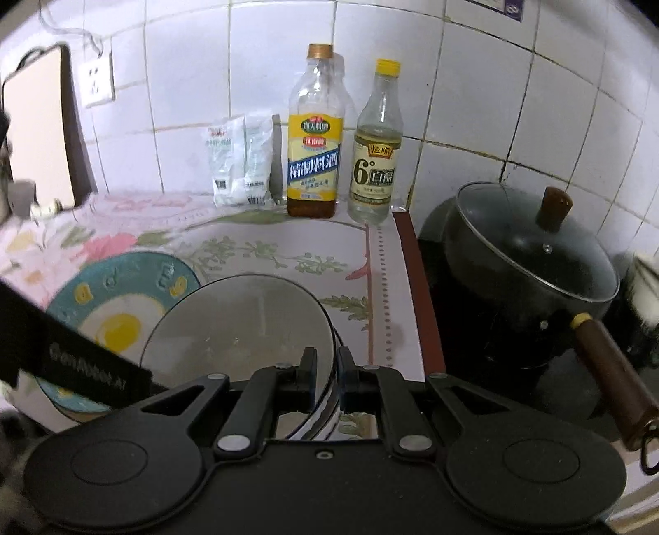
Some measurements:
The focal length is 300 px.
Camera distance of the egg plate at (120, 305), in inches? approximately 11.0 in
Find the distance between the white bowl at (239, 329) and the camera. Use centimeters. approximately 18.5 cm
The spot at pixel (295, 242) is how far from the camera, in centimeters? approximately 41.6 cm
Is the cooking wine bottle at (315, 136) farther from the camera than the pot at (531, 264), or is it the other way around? the cooking wine bottle
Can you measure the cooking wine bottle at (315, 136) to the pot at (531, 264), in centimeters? approximately 30.7 cm
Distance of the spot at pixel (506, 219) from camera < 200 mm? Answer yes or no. no
